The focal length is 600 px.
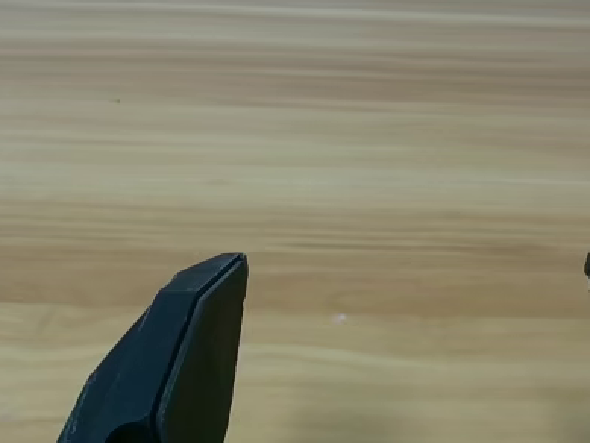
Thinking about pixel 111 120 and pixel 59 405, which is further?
pixel 111 120

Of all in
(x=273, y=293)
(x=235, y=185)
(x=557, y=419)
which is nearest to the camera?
(x=557, y=419)

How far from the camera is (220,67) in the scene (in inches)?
14.77

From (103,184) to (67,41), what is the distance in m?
0.178

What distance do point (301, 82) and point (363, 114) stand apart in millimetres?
52

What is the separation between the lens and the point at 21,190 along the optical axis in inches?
10.74

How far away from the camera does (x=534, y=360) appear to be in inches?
7.32

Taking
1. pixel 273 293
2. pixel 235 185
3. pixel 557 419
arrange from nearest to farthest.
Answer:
1. pixel 557 419
2. pixel 273 293
3. pixel 235 185

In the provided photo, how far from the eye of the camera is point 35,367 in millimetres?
192

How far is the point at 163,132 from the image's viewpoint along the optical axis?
1.021 feet

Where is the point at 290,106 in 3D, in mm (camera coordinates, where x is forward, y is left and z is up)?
(331, 2, 62)

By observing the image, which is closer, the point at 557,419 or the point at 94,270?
the point at 557,419

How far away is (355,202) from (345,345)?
3.21 inches

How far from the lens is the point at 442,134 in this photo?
1.002 feet

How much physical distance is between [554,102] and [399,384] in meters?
0.226

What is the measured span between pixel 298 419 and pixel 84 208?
0.140 meters

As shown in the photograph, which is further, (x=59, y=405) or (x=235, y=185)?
(x=235, y=185)

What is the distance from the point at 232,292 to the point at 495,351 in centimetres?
11.1

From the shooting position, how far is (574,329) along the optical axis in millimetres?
196

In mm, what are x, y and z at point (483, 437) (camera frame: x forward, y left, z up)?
(164, -54, -62)

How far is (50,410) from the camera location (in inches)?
7.04

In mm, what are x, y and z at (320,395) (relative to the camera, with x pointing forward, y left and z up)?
(179, -8, -53)

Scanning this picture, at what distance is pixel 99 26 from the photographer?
0.427 m
